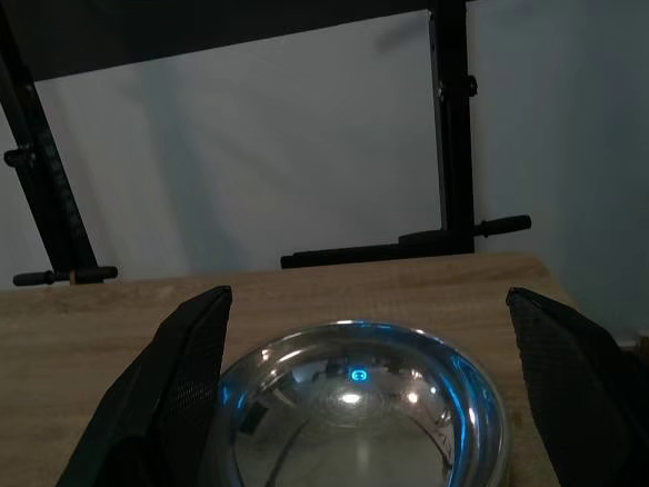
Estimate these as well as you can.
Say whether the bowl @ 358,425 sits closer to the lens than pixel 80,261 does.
Yes

